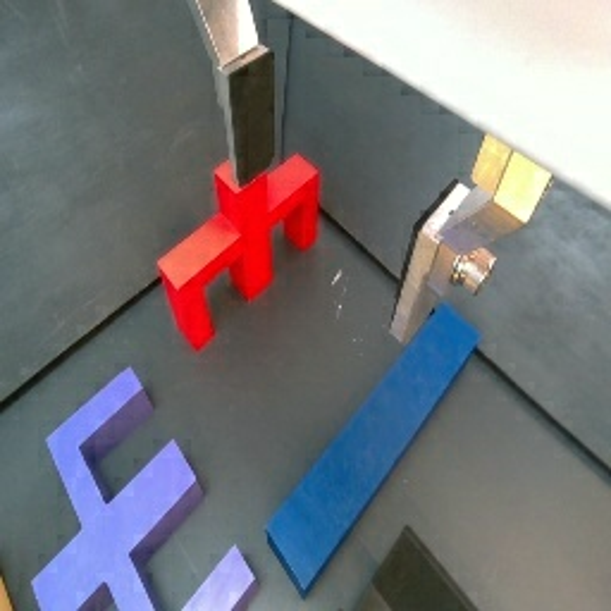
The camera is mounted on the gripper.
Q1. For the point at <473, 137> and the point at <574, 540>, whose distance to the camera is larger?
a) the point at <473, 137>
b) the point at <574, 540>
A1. a

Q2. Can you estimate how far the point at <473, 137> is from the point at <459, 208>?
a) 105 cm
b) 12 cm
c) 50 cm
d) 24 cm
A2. d

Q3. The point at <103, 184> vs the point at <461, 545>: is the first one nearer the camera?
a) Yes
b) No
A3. b

